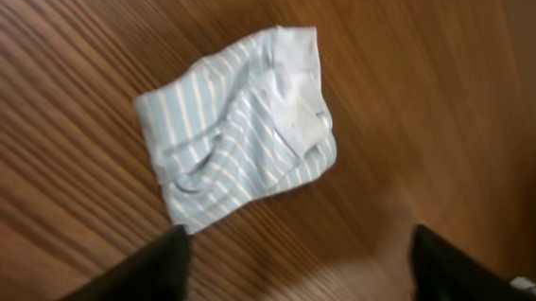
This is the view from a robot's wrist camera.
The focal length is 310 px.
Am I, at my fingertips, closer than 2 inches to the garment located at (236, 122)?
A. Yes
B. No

B

